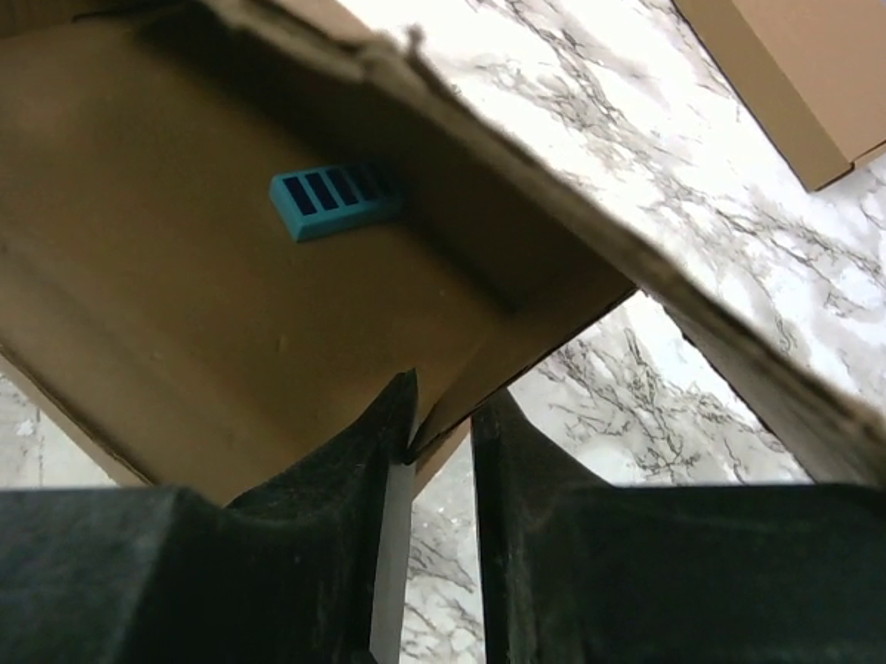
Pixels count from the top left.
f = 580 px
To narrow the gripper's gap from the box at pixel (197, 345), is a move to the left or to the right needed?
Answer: left
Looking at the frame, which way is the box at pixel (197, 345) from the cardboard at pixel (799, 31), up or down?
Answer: down
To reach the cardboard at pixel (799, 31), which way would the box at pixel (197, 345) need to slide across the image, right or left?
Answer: right
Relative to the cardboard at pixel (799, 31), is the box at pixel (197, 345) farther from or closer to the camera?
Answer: closer
